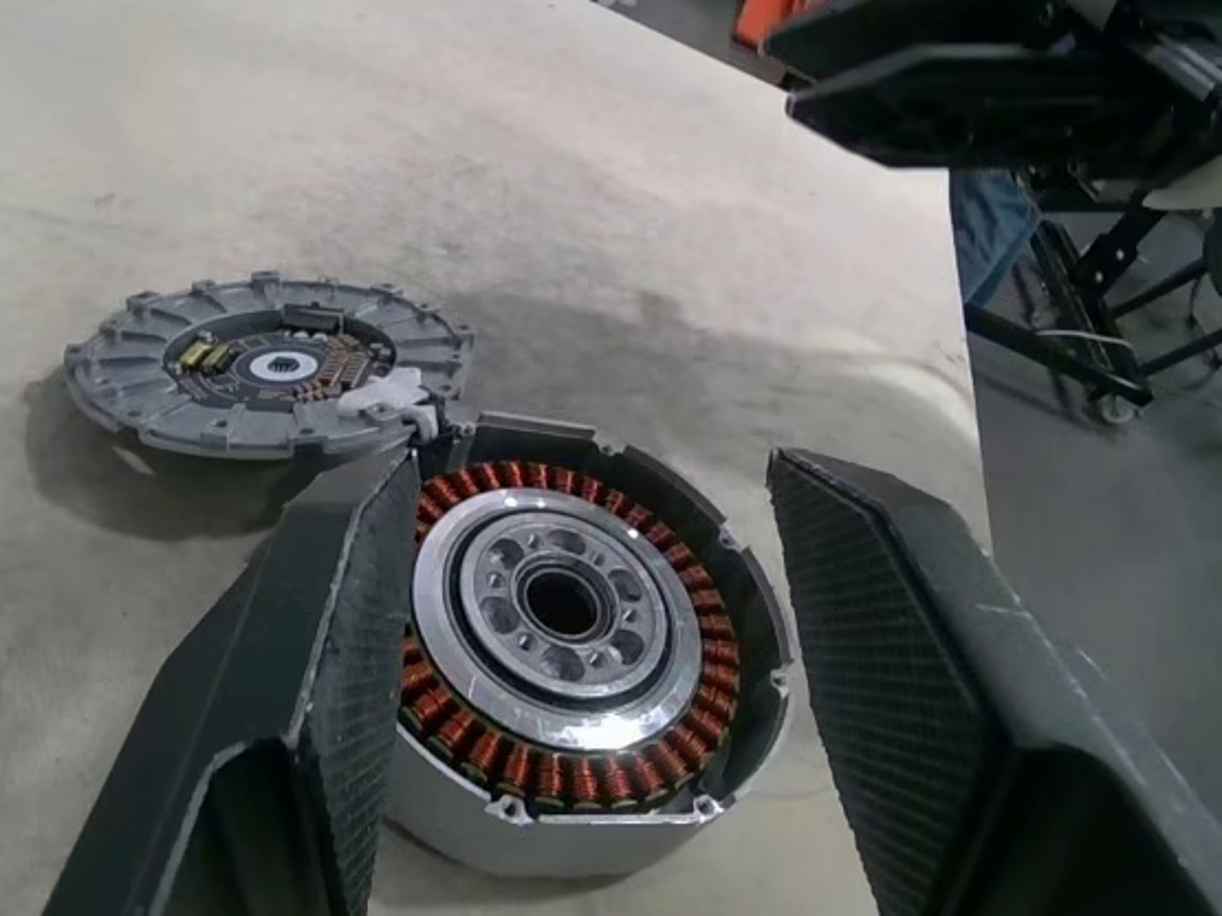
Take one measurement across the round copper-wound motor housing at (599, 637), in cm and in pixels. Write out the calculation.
Actual span ≈ 7.8 cm
Endpoints: (578, 874), (617, 448)
Span in pixels = √((617 - 578)² + (874 - 448)²) = 428 px
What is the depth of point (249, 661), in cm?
6.4
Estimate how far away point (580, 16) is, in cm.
51.5
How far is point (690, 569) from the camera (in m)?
0.161
